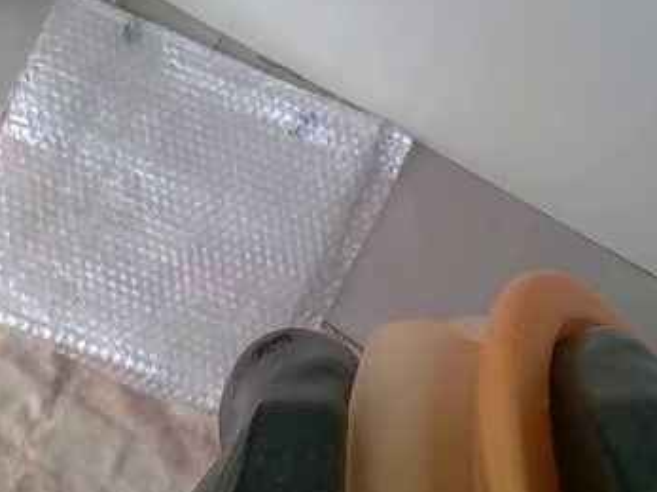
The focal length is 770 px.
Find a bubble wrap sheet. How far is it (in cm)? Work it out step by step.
Pixel: (171, 205)
Opposite edges: (92, 364), (227, 57)
Apparent size = sqrt((227 - 92)^2 + (364 - 57)^2) = 335 px
True size ≈ 27.8 cm
Distance = focal length * true size / apparent size = 770 * 27.8 / 335 = 63.9 cm
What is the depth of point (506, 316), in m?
0.093
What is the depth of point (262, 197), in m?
0.636
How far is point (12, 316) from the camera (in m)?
0.626
